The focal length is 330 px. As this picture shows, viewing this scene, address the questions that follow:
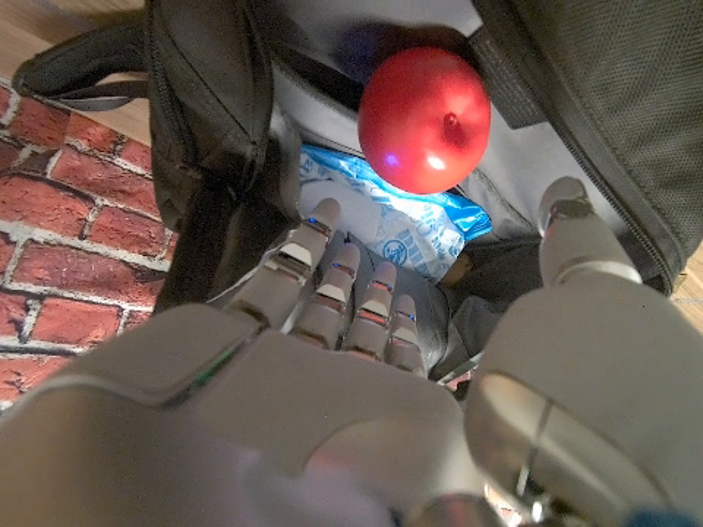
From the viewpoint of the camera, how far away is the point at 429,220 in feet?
1.02

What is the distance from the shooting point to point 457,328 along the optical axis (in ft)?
0.96

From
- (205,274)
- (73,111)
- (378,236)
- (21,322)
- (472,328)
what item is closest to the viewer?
(205,274)

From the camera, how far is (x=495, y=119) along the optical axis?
196mm

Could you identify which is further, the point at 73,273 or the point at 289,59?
the point at 73,273

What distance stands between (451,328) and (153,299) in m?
0.50

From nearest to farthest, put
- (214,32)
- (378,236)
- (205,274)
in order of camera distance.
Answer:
(214,32) → (205,274) → (378,236)

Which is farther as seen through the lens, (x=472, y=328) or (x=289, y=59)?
(x=472, y=328)

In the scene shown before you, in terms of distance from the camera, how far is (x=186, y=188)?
0.27 meters

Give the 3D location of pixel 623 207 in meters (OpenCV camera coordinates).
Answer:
(0.124, -0.024, 0.132)

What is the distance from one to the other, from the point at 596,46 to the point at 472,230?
206 millimetres

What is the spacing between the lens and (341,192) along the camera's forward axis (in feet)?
1.01

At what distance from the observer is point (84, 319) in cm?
54.3

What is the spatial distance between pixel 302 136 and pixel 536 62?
198 mm

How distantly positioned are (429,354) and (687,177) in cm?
21.2

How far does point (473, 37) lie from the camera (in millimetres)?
157

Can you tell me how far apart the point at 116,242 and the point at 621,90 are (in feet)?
2.13

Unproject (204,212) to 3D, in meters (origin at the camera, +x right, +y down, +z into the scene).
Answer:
(-0.090, -0.029, 0.224)

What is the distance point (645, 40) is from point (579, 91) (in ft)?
0.08

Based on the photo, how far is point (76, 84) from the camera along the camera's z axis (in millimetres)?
375

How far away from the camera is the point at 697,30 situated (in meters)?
0.10

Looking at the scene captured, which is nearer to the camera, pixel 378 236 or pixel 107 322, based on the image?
pixel 378 236

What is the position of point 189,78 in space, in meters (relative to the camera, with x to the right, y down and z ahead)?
(-0.077, -0.084, 0.179)
